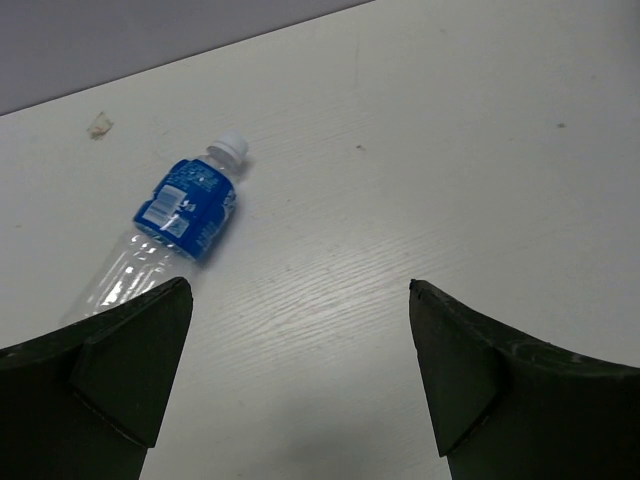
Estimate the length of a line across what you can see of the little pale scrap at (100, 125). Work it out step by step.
Real size ~ 2.6 cm
Opposite edges: (90, 136), (108, 117)
Apparent size = sqrt((108 - 90)**2 + (136 - 117)**2) = 26 px
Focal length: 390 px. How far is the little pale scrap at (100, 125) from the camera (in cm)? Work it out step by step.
Depth = focal length * real size / apparent size = 390 * 2.6 / 26 = 39.0 cm
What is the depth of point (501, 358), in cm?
7.5
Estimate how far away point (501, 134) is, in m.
0.392
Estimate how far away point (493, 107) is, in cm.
40.1
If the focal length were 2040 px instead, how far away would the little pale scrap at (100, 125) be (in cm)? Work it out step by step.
Depth = focal length * real size / apparent size = 2040 * 2.6 / 26 = 204.0 cm
